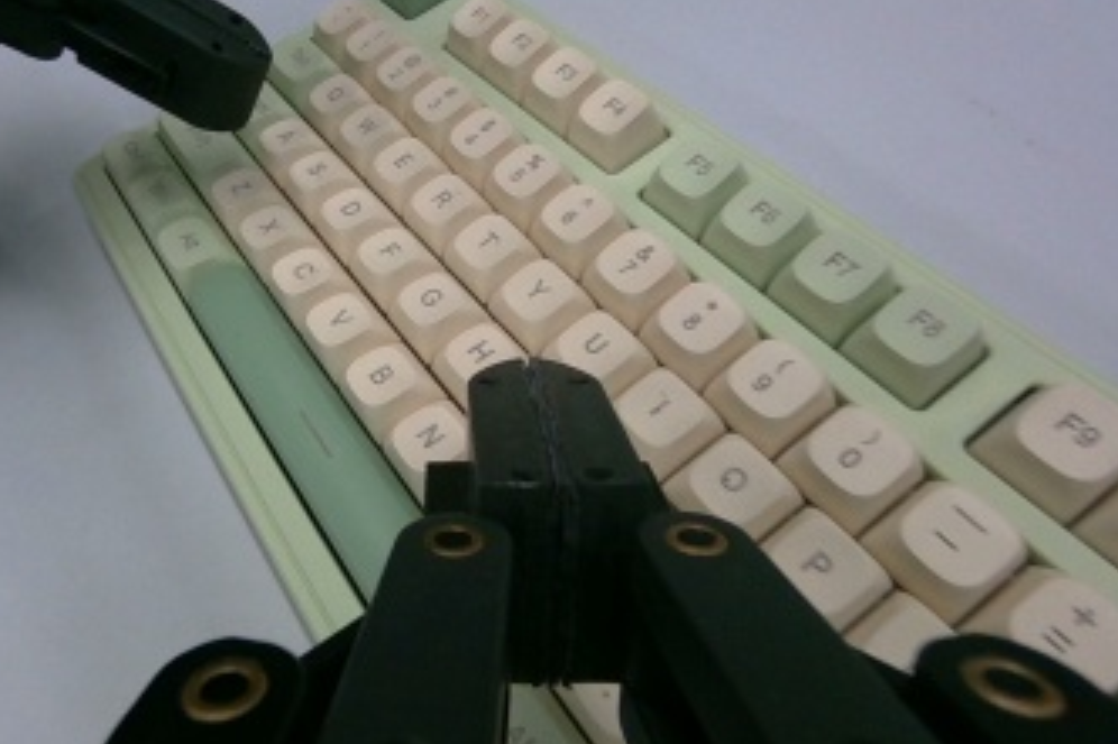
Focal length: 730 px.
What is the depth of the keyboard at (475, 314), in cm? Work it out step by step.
Actual size ≈ 22.3 cm
Endpoints: (118, 271), (1117, 392)
Size in the image = √((1117 - 118)² + (392 - 271)²) = 1006 px
Distance = focal length · actual size / size in the image = 730 · 22.3 / 1006 = 16.2 cm
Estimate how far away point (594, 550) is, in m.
0.074
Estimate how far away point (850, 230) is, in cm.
15.8
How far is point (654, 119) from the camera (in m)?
0.180
